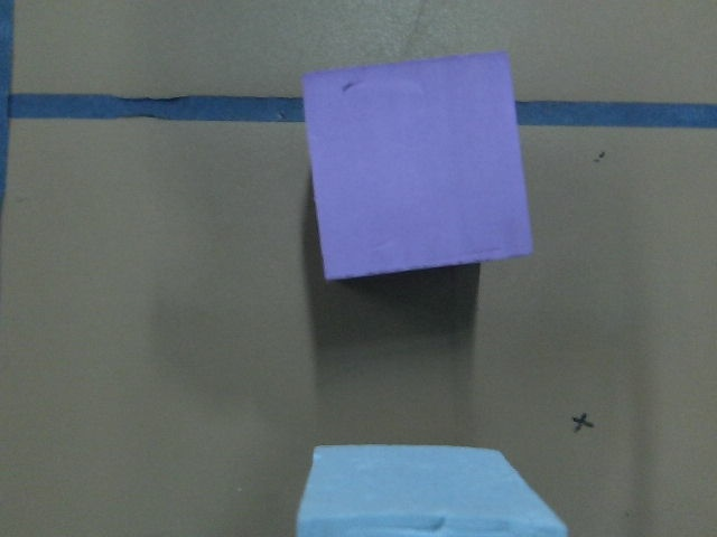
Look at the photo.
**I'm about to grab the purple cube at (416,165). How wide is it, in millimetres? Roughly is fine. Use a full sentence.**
To fit around the purple cube at (416,165), the fingers should spread 59 millimeters.

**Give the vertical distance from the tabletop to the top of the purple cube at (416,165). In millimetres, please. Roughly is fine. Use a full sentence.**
Measured up from the tabletop, the highest point of the purple cube at (416,165) is at 60 millimeters.

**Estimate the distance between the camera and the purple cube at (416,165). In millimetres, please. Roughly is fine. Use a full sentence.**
Along the camera's viewing axis, the purple cube at (416,165) is 145 millimeters out.

